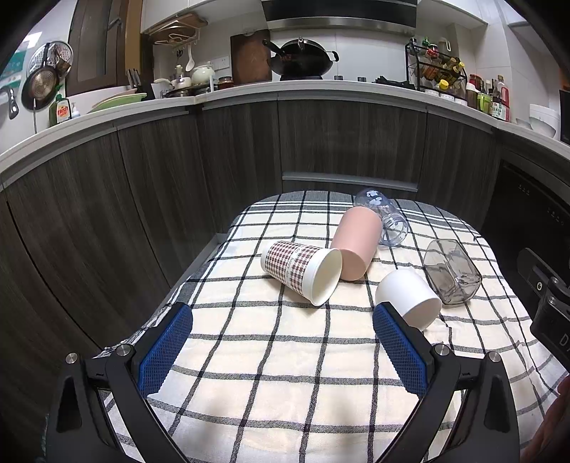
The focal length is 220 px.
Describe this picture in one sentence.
A black gripper with blue pads faces several cups and glasses lying on a cloth-covered table, with dark cabinets and a kitchen counter behind.
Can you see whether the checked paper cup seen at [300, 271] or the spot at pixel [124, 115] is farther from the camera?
spot at pixel [124, 115]
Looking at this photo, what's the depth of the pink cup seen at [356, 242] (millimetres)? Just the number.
283
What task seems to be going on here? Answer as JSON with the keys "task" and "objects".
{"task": "picking up or arranging drinkware on a table", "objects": ["cups", "glasses"]}
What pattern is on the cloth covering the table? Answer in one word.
Checked
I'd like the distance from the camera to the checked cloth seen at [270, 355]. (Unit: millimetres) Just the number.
212
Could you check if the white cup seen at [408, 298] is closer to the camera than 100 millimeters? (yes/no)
no
